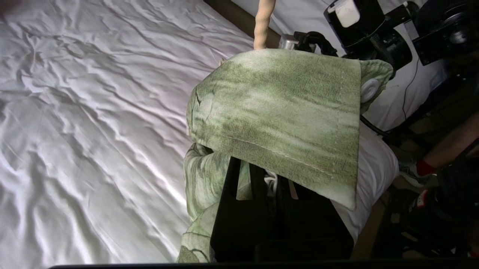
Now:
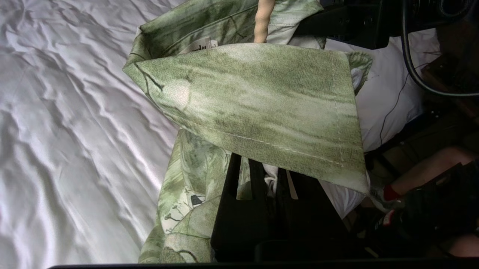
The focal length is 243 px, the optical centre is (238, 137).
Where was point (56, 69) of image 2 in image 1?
[70, 103]
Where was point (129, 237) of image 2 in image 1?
[160, 254]
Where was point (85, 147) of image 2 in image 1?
[107, 172]
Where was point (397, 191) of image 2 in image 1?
[431, 164]
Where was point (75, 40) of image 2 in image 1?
[83, 72]
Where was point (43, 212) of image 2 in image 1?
[78, 241]
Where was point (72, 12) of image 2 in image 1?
[76, 45]
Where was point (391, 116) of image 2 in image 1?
[412, 87]
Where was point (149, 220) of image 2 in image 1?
[177, 235]
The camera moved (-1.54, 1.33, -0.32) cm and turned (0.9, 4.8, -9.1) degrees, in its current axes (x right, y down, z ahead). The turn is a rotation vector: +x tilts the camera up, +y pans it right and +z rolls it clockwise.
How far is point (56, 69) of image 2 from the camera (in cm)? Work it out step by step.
In image 1: (70, 103)
Lens distortion: small
Without the rotation = (70, 103) rotated by (-0.9, -4.8, 9.1) degrees = (47, 75)
Shift in x = 47 - 56 = -9 px, too small to triangulate
Depth by eye ~ 47.4 cm
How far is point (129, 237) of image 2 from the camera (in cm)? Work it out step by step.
In image 1: (160, 254)
Lens distortion: small
Without the rotation = (160, 254) rotated by (-0.9, -4.8, 9.1) degrees = (117, 247)
Shift in x = 117 - 129 = -12 px
Pixels from centre = 117 - 238 = -121 px
Depth = (focal length * move right - pixels from centre * move ahead) / shift = (243 * (-1.54) - (-121) * (-0.32)) / (-12) = (-374.22 - 38.72) / (-12) = -412.94 / (-12) = 34.4 cm
